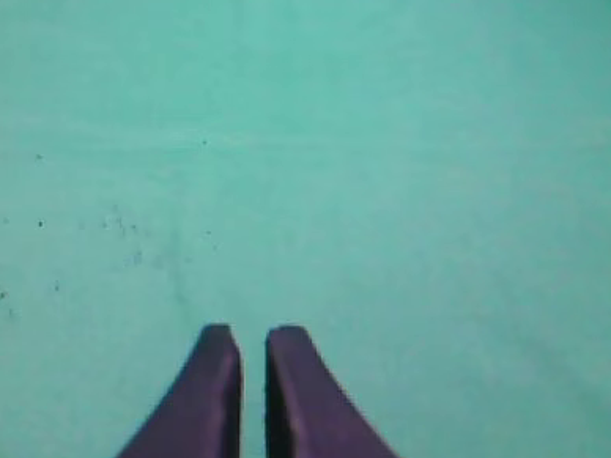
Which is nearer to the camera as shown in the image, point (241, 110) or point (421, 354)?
point (421, 354)

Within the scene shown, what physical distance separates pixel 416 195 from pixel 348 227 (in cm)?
3.8

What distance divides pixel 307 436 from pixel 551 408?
212 millimetres

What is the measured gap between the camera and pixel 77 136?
399mm

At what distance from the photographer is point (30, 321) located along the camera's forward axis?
0.305 m

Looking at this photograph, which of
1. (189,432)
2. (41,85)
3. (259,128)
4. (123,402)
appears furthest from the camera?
(41,85)

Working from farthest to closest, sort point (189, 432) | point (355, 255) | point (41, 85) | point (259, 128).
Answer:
1. point (41, 85)
2. point (259, 128)
3. point (355, 255)
4. point (189, 432)

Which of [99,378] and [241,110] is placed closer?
[99,378]

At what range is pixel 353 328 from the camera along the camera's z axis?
0.995ft

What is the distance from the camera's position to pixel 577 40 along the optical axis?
1.521ft

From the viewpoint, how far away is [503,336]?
30.1 cm

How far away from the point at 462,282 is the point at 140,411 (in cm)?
13.5

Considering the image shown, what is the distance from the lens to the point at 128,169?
37.7cm

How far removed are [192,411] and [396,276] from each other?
23.9 cm

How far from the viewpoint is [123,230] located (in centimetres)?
34.4

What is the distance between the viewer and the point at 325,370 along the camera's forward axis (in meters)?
0.102

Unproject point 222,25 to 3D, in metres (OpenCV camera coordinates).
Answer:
(-0.053, -0.130, 0.484)

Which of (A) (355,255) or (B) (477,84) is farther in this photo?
(B) (477,84)

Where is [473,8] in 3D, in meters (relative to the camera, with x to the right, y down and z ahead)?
(0.108, -0.142, 0.496)

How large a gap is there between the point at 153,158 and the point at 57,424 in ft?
0.501

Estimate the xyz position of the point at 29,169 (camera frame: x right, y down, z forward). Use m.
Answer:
(-0.138, -0.030, 0.377)

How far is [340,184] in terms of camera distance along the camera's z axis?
36.7 centimetres

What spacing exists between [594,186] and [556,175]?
17 mm
